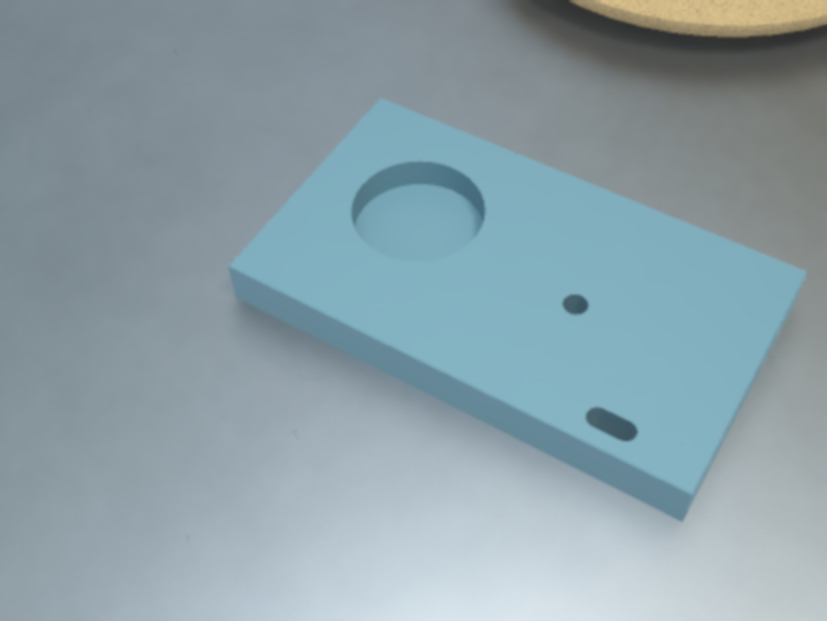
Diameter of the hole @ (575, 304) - 0.9 centimetres
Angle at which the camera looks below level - 53 deg
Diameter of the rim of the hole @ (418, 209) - 5.0 centimetres
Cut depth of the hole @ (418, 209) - 1.3 centimetres
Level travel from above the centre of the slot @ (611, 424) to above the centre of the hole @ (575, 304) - 4.9 centimetres
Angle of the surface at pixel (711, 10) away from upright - 90 deg
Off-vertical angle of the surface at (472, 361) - 90 deg
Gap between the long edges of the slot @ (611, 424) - 0.8 centimetres
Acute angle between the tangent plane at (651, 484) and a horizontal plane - 89 deg
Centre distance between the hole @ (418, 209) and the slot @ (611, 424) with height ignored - 11.1 centimetres
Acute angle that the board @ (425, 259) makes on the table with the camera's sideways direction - 32 deg
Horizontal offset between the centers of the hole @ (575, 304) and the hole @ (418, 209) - 7.0 centimetres
